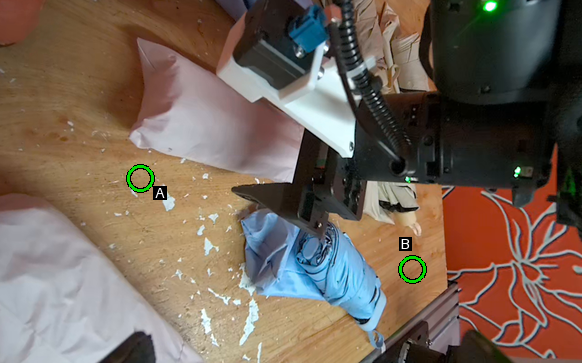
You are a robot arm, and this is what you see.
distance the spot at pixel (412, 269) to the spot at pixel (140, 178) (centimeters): 49.3
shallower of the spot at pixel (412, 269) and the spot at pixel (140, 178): spot at pixel (140, 178)
